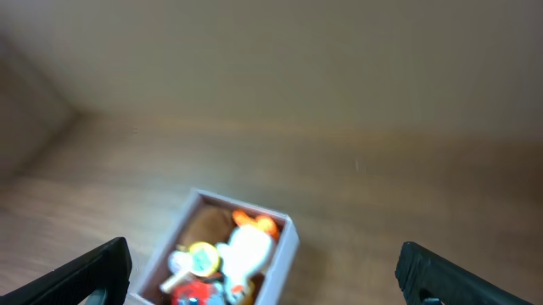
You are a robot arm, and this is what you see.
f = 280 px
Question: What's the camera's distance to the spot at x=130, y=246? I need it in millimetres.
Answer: 573

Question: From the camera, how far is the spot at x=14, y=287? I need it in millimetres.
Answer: 571

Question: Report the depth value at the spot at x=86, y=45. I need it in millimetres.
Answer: 699

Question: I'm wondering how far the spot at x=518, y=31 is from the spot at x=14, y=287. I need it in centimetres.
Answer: 101.7

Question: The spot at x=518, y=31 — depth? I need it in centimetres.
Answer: 39.4

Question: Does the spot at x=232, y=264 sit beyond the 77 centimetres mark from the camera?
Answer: No.

